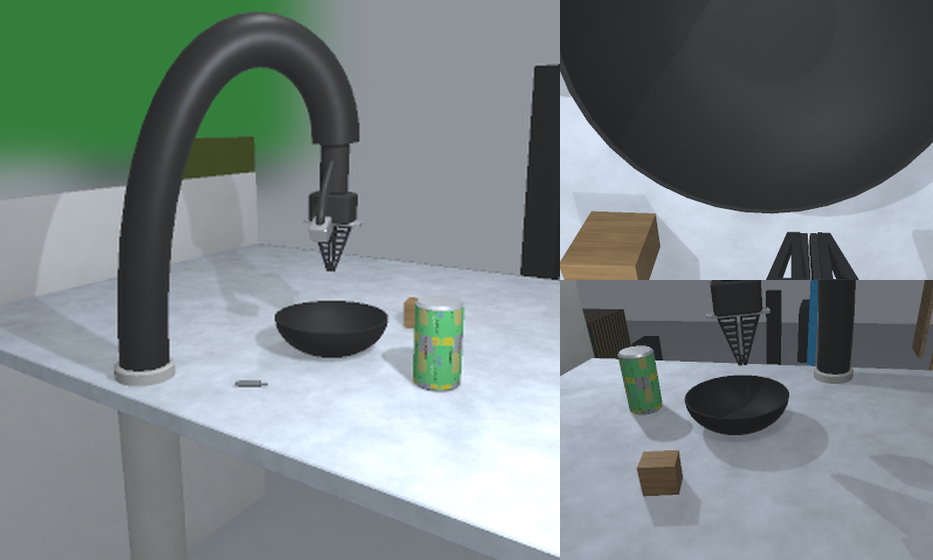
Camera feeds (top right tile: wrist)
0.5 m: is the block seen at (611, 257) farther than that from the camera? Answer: No
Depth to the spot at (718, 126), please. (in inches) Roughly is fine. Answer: Roughly 8 in
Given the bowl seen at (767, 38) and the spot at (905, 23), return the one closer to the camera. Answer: The spot at (905, 23)
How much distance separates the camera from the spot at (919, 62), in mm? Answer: Roughly 169 mm
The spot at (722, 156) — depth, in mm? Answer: Roughly 210 mm
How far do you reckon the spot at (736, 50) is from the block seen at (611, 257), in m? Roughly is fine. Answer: Roughly 0.17 m
